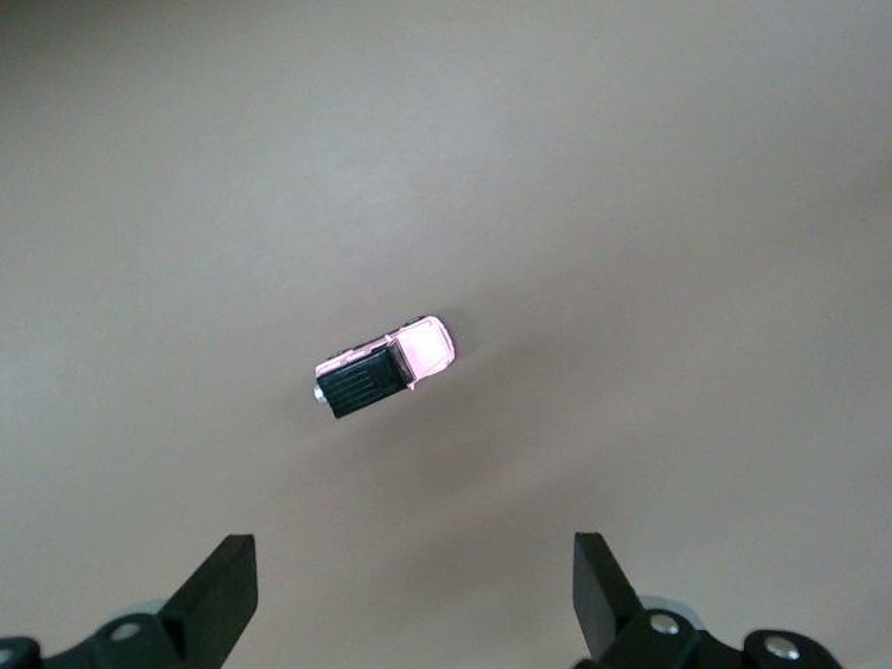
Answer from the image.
- If the end effector wanted to touch the toy located at x=386, y=368, how should it shift along each of its own axes? Give it in centimetres.
= 4.6 left; 1.1 up; 31.1 forward
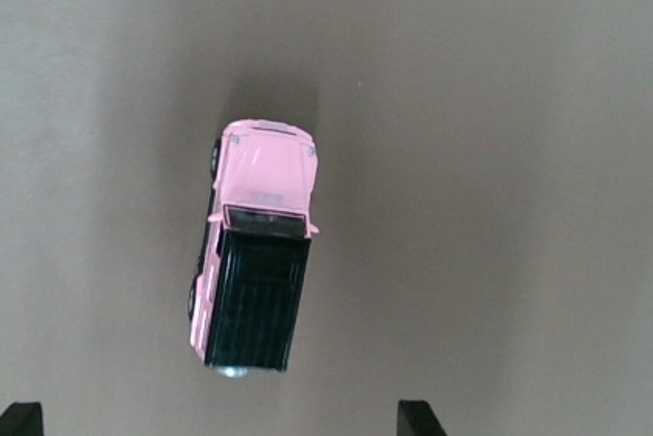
- If the end effector wanted to touch the toy located at x=255, y=267, how should it shift along each of its own axes? Give it in centimetres.
= 0.8 right; 1.3 up; 12.3 forward
